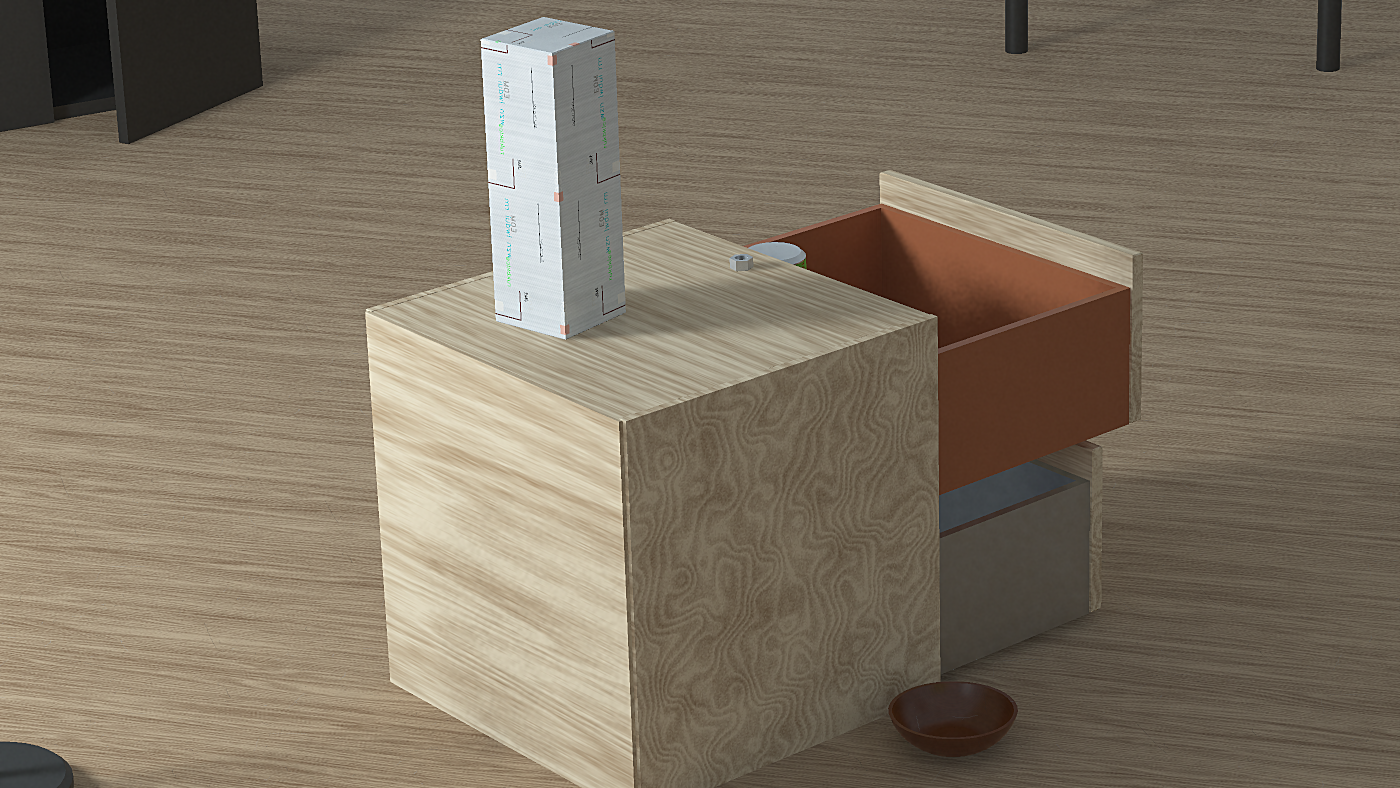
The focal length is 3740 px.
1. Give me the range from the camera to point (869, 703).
I'd estimate 9.5 ft.
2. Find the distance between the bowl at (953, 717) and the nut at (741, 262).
About 1.3 ft apart.
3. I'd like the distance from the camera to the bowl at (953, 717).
Roughly 9.5 ft from the viewpoint.
